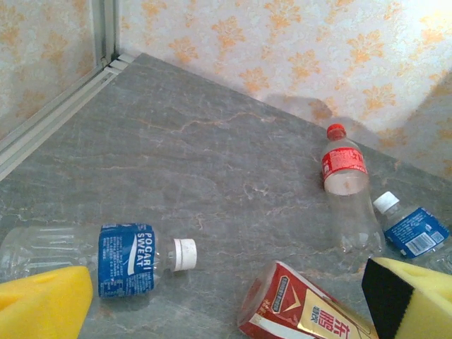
Where, right or left, would the white-capped blue-labelled bottle at (421, 238) be in a top-bottom flipped copy of the picture? Return JSON. -> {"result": "right"}
If the wrist turned the camera toward the white-capped blue-labelled bottle at (421, 238), would it be turning left or right? Return JSON. -> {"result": "right"}
